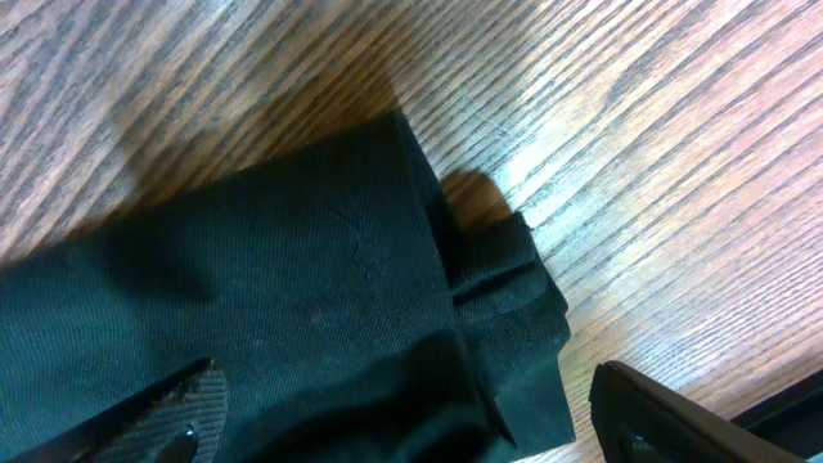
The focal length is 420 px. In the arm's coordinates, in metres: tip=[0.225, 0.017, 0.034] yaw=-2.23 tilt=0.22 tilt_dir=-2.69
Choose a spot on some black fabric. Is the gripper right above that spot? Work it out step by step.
Black fabric: at (304, 274)
Going straight down, the gripper lands at: (388, 304)
Gap right in the image ~ -0.022 m
Gap up in the image ~ 0.011 m
Image right, in the arm's axes = (cos(yaw), sin(yaw)) = (cos(-2.23), sin(-2.23)) = (-0.612, -0.790)
Image up, in the arm's axes = (-sin(yaw), cos(yaw)) = (0.790, -0.612)
Move = gap right * image right + gap up * image up = -0.022 * (-0.612, -0.790) + 0.011 * (0.790, -0.612) = (0.022, 0.011) m
Target = tip + move = (0.225, 0.017) + (0.022, 0.011) = (0.247, 0.028) m
Distance to move = sqrt(0.022**2 + 0.011**2) = 0.025 m
Lined up (within 0.02 m)? 0.025 >= 0.02, so no
